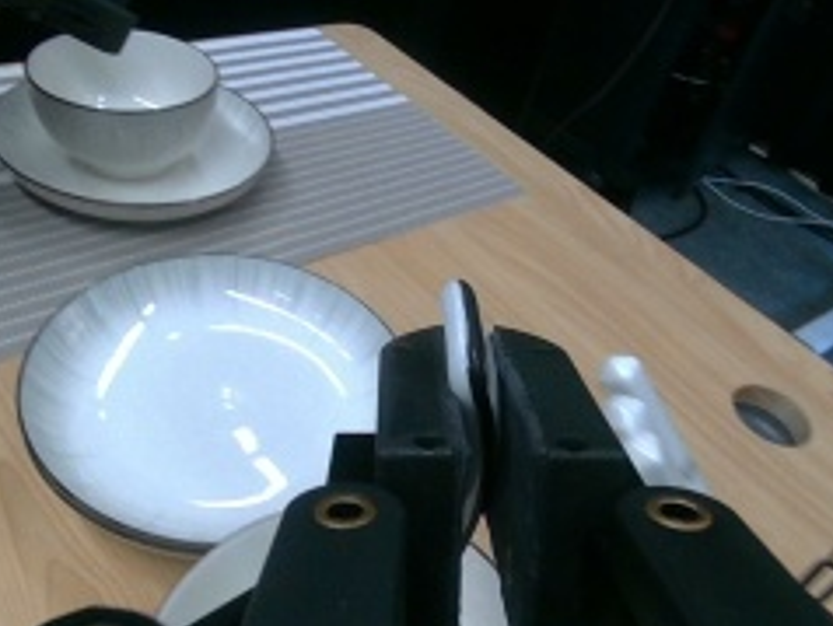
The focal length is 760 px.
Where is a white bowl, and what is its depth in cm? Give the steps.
Position in the image: (148, 124)
Edge pixels: (33, 104), (211, 104)
Size in pixels = 211 - 33 = 178 px
Actual size ≈ 10.2 cm
Distance = focal length * actual size / size in pixels = 760 * 10.2 / 178 = 43.6 cm
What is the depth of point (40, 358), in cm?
34.4
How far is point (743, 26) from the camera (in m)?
1.822
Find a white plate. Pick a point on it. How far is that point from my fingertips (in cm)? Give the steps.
Where the fingertips would meet: at (450, 416), depth ≈ 11.2 cm
White plate: at (197, 368), depth ≈ 38.9 cm
Ahead = object depth - fingertip depth = 38.9 - 11.2 = 27.7 cm
Right of the fingertips ≈ -10.7 cm
Down from the fingertips ≈ -0.4 cm
Distance = sqrt(ahead^2 + right^2 + down^2) = sqrt(27.7^2 + (-10.7)^2 + (-0.4)^2) = 29.7 cm
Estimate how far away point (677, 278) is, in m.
0.550
